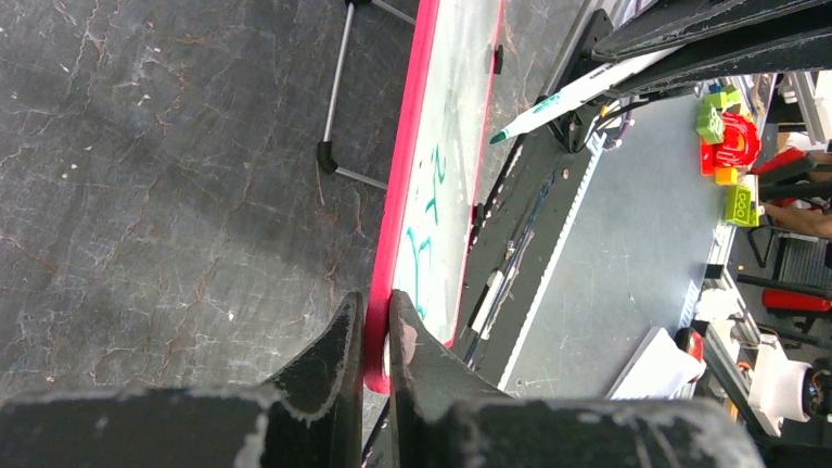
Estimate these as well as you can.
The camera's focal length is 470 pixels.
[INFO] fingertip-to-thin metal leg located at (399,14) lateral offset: 0.019 m to the right
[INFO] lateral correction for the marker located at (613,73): 0.095 m to the right
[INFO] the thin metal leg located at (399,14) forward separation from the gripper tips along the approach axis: 0.336 m
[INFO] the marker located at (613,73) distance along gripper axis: 0.090 m
